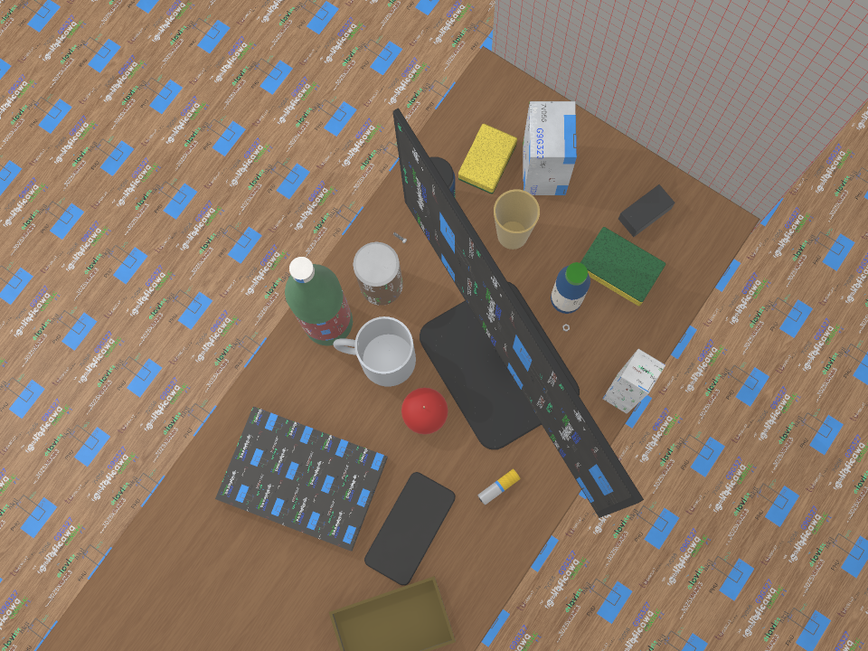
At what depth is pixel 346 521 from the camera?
1.593 meters

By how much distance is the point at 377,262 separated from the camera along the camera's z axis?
1572mm

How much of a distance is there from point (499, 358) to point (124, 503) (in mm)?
1215

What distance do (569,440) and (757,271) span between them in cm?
135.2

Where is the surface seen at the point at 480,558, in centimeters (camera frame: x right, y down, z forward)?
(6.8, 33.8, 159.8)

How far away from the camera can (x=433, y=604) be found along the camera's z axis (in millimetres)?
1582

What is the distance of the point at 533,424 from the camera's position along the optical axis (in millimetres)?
1629

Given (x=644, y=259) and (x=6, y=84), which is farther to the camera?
(x=6, y=84)

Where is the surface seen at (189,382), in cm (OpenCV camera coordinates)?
(-56.7, 13.1, 255.4)

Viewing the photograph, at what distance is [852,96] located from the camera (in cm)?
136.4

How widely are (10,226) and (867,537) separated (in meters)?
2.112

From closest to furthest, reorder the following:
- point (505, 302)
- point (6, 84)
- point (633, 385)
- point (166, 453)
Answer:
point (505, 302)
point (633, 385)
point (166, 453)
point (6, 84)

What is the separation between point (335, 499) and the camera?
1.600m

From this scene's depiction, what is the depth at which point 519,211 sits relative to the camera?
1.664 metres

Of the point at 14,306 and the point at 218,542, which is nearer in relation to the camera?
the point at 218,542

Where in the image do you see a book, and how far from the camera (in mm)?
(302,478), 1607 mm

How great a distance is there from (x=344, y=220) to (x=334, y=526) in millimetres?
1176

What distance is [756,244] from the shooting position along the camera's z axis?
8.532 feet

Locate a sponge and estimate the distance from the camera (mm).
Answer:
[487, 158], 1703 mm
